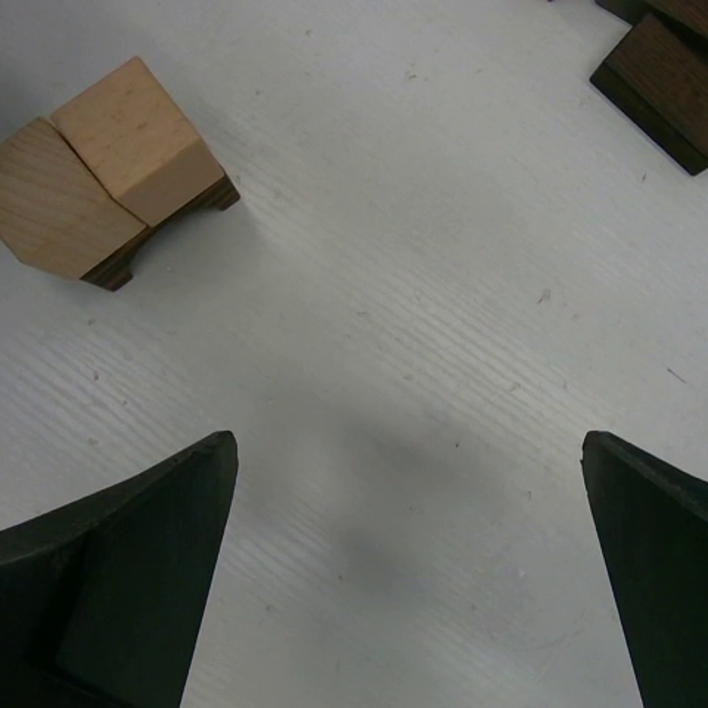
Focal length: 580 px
the dark brown block at 654,80 left-right relation to gripper: right
the dark brown block at 654,80 forward separation from the fingertips along the approach axis: 6 in
